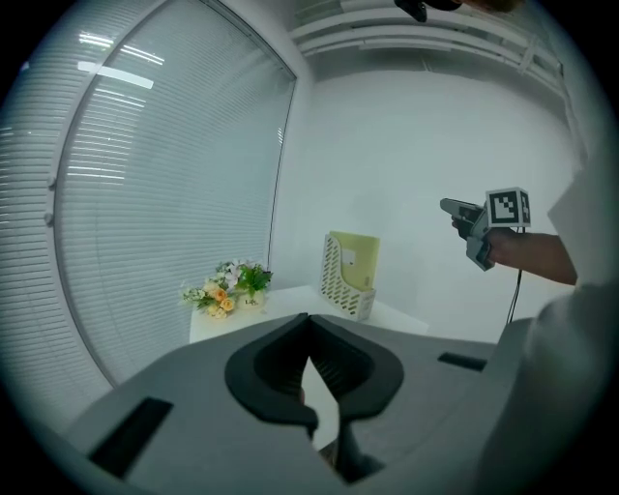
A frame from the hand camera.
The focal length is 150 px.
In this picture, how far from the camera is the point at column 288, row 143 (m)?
approx. 0.977 meters

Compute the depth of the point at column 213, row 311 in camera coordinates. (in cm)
approx. 41.4 centimeters

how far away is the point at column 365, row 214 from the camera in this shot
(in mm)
approx. 981 millimeters

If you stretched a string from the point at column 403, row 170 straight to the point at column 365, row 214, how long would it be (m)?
approx. 0.424 meters

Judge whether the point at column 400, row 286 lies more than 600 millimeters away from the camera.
yes

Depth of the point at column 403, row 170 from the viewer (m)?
approx. 0.851 meters

